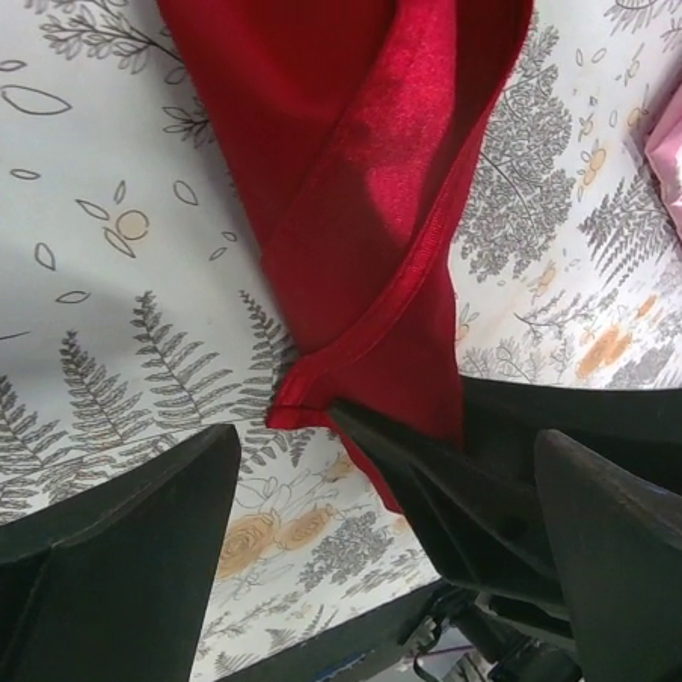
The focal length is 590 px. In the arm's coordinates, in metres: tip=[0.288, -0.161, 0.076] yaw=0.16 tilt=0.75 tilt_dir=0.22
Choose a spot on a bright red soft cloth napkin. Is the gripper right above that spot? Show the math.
Bright red soft cloth napkin: pixel (349, 106)
Spot straight below the gripper: (254, 323)
Error right in the picture ≈ 0.017 m
Error up in the picture ≈ 0.069 m
Picture right, in the arm's axes = (cos(yaw), sin(yaw)) = (cos(0.16), sin(0.16)) = (0.987, 0.159)
Picture up, in the arm's axes = (-sin(yaw), cos(yaw)) = (-0.159, 0.987)
Move = error right × picture right + error up × picture up = 0.017 × (0.987, 0.159) + 0.069 × (-0.159, 0.987) = (0.006, 0.071) m
Target = tip + move = (0.288, -0.161) + (0.006, 0.071) = (0.294, -0.090) m
Length of the move = √(0.006² + 0.071²) = 0.071 m
Lined up (within 0.02 m)? 0.071 ≥ 0.02, so no
